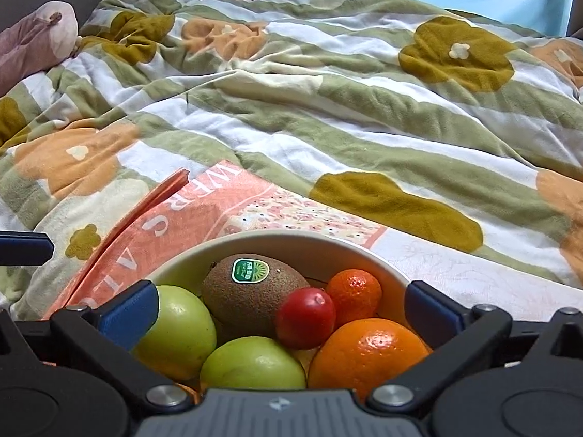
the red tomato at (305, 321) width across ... 3 cm
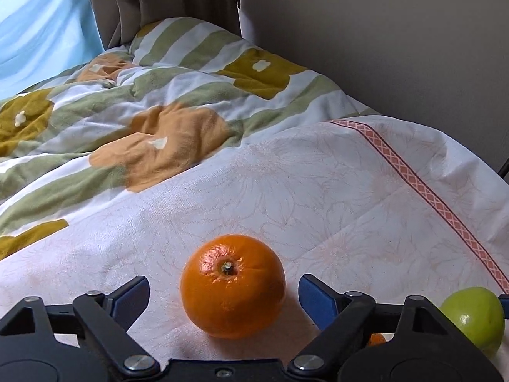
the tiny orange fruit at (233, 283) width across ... 6 cm
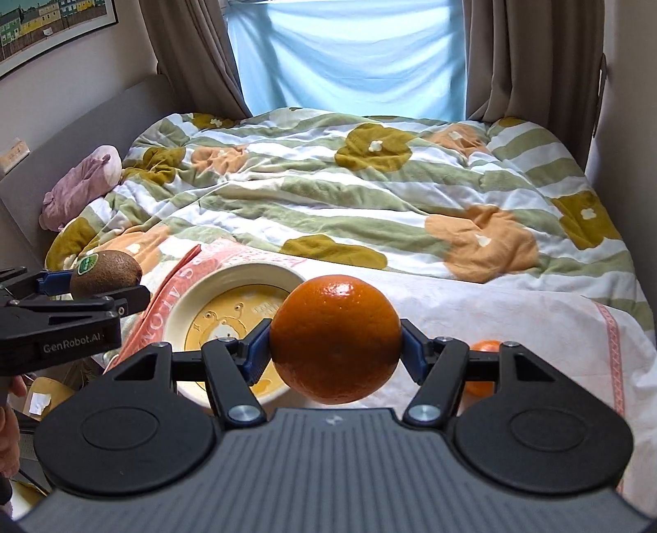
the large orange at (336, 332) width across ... 5 cm
